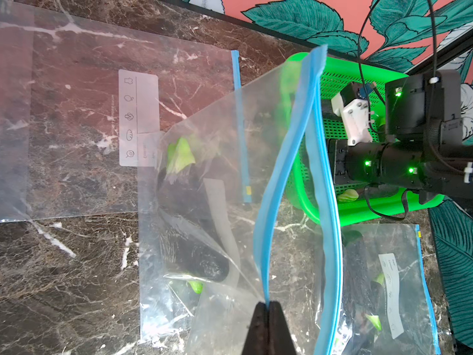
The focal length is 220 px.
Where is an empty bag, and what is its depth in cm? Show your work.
Position in the image: (79, 118)
Opposite edges: (97, 213), (111, 24)
Apparent size = sqrt((111 - 97)^2 + (213 - 24)^2) = 190 px
Real size ≈ 27.0 cm
Depth = focal length * real size / apparent size = 220 * 27.0 / 190 = 31.3 cm
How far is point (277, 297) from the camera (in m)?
0.369
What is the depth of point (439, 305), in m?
0.544
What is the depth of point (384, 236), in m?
0.500
